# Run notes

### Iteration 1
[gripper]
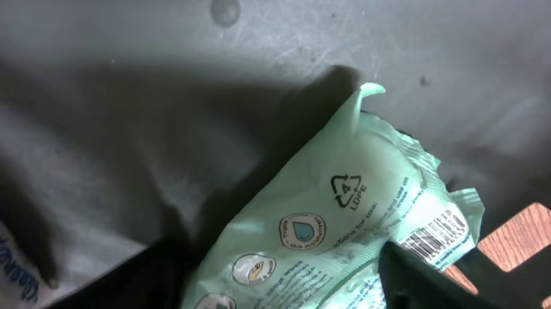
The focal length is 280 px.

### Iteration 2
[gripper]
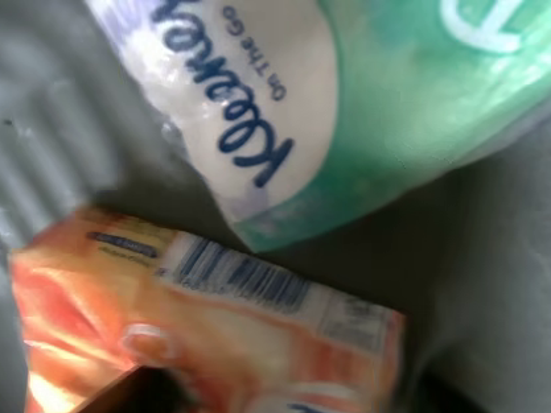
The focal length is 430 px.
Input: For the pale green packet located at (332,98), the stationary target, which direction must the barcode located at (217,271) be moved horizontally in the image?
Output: Right.
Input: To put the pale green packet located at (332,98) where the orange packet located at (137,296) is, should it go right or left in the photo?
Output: Left.
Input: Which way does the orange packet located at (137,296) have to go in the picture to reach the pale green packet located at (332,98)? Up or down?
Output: Up.
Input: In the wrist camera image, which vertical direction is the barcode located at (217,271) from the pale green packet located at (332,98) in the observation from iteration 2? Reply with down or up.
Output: Down.
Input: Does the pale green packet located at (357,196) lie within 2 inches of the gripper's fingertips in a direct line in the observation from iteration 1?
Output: Yes.
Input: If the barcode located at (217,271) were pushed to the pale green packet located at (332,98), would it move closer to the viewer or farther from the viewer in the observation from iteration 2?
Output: Closer.
